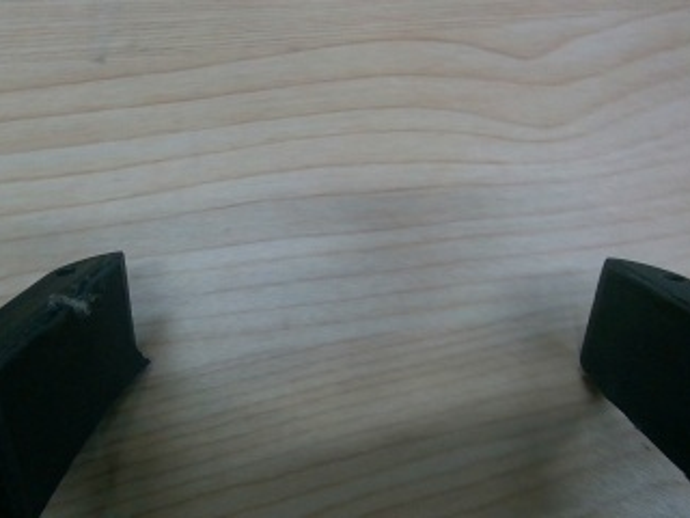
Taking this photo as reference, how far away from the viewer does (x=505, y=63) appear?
0.137 meters

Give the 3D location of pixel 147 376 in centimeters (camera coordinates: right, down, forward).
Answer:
(-4.1, 2.4, 9.4)

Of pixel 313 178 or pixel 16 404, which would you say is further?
pixel 313 178

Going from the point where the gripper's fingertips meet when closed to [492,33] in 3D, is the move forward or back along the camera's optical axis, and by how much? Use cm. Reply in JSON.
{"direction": "forward", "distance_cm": 2.8}

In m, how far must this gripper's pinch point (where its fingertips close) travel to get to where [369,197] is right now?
0.023

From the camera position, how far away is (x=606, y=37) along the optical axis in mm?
143

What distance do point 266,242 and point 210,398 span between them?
0.037 metres

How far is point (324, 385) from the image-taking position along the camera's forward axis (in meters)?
0.096

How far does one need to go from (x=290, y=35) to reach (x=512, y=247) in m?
0.087

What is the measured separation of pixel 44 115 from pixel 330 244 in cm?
8.5

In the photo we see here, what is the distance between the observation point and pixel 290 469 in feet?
0.293

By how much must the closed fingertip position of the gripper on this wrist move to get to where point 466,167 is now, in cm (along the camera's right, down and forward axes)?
(2.9, -3.1, 0.7)

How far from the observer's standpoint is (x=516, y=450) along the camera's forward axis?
93 mm

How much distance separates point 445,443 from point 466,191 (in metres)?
0.059

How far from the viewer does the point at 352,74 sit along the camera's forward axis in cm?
13.2

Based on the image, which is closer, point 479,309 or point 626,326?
point 626,326

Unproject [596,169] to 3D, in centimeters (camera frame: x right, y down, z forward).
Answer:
(6.4, -2.3, 12.3)

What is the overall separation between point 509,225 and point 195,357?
0.079 m

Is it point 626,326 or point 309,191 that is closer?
point 626,326

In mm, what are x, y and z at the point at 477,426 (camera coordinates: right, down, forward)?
(26, 33, 95)

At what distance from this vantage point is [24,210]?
0.108 meters

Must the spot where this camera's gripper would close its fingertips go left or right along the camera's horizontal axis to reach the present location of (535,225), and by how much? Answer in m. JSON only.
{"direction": "right", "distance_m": 0.043}

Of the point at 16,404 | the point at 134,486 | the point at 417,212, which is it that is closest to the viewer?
the point at 16,404

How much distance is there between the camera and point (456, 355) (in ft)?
0.330

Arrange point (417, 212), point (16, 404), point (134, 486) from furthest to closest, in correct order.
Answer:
point (417, 212) → point (134, 486) → point (16, 404)

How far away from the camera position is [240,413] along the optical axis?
93 millimetres

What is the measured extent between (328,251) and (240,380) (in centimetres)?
3.5
